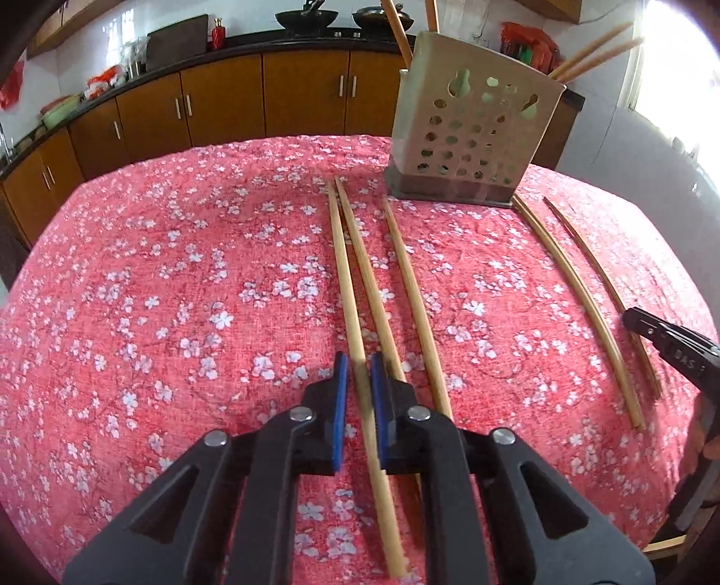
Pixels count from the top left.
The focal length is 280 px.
(1) What's the range from the camera to the worktop @ 180,270? Use a full sentence.
Solution: The worktop @ 180,270 appears at a camera distance of 156 millimeters.
(2) Give me the depth of the utensil holder @ 473,131. Use a full sentence.
Solution: The camera is separated from the utensil holder @ 473,131 by 176 millimeters.
(3) Depth of the pale wooden chopstick @ 344,270 from the viewer? Use a full sentence.
Solution: The pale wooden chopstick @ 344,270 is at a depth of 162 millimeters.
(4) Work out how far the spot at 131,198 is from the utensil holder @ 473,131. Use a full sentence.
Solution: The distance separating the spot at 131,198 and the utensil holder @ 473,131 is roughly 334 millimeters.
(5) Which of the spot at 546,189 and the spot at 133,331 is at the front, depth-wise? Use a full sentence.
Solution: Comparing the spot at 546,189 and the spot at 133,331, the smaller distance from the camera belongs to the spot at 133,331.
(6) Camera-wise, the spot at 157,300 or the spot at 140,407, which is closer? Use a full sentence.
Solution: Weighing the spot at 157,300 against the spot at 140,407 for camera distance, the nearer is the spot at 140,407.
(7) please estimate depth for the spot at 487,161
Use a full sentence.
Solution: The photo places the spot at 487,161 at a depth of 200 millimeters.
